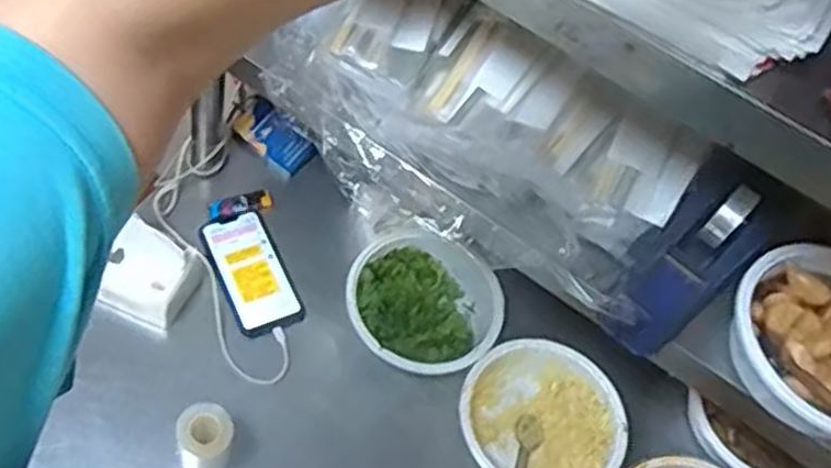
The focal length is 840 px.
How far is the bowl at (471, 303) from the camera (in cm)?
95.1
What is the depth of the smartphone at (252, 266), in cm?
99.1
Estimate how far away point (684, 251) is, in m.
0.65
